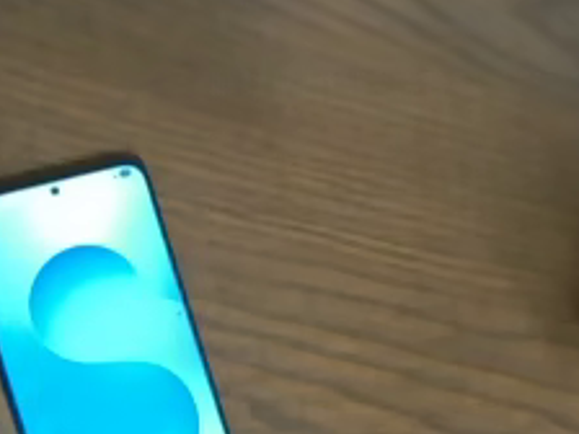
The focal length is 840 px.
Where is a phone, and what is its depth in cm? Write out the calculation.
Pixel: (84, 308)
Endpoints: (11, 405), (201, 345)
Size in pixels = √((201 − 11)² + (405 − 345)²) = 199 px
Physical size ≈ 7.3 cm
Distance = focal length × physical size ÷ size in pixels = 840 × 7.3 ÷ 199 = 30.8 cm
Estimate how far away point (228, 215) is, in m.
0.368
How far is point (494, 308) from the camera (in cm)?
44.5
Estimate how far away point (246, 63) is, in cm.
38.5
